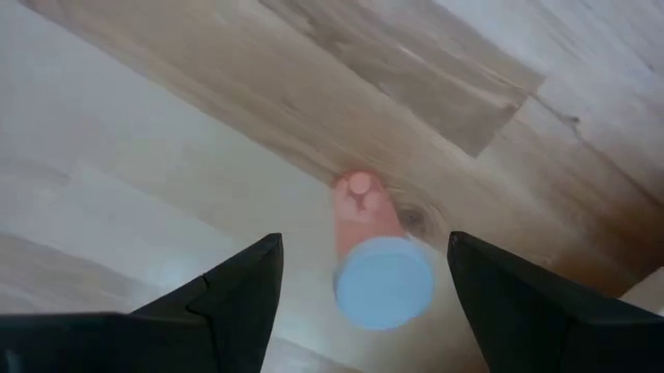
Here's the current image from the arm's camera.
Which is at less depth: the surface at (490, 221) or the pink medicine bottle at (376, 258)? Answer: The pink medicine bottle at (376, 258).
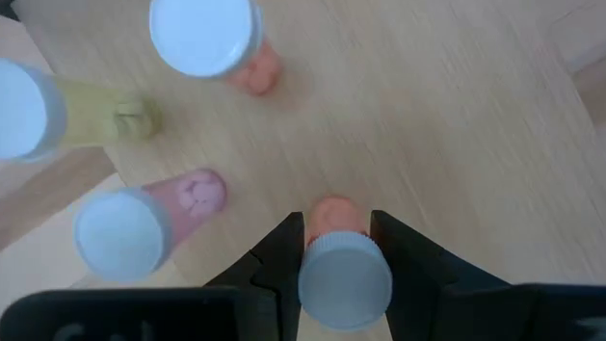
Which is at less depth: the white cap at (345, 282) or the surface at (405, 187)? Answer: The white cap at (345, 282).
